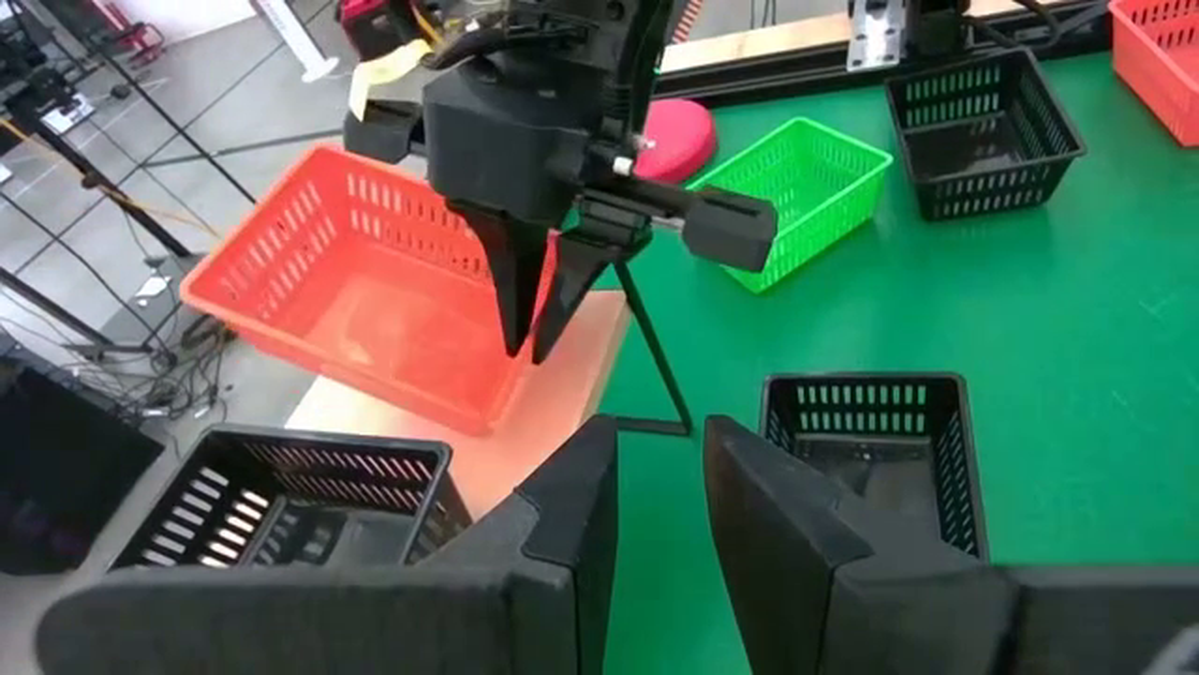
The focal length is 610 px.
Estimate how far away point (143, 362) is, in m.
2.558
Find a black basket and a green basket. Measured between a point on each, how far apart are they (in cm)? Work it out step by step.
Black basket: pixel (984, 128), depth ~ 55.2 cm
Green basket: pixel (810, 169), depth ~ 57.3 cm
Difference across the image ~ 15.7 cm
Depth difference = 57.3 - 55.2 = 2.1 cm
Distance = sqrt(difference across the image**2 + depth difference**2) = sqrt(15.7**2 + 2.1**2) = 15.8 cm
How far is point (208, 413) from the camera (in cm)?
218.8
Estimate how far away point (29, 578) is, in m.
1.881
